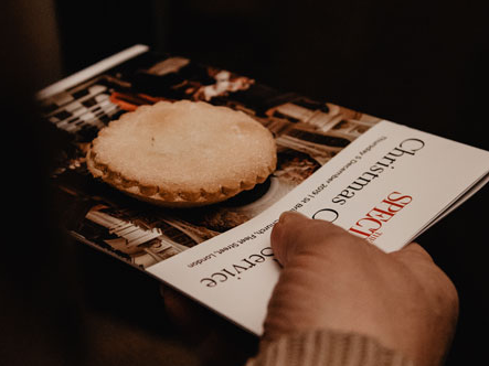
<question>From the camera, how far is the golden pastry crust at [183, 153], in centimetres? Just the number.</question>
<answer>33.4</answer>
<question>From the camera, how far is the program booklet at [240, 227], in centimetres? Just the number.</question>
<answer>31.3</answer>
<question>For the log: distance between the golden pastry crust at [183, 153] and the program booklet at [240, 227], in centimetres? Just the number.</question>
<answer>4.5</answer>
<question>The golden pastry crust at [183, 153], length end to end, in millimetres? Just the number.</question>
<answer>85</answer>
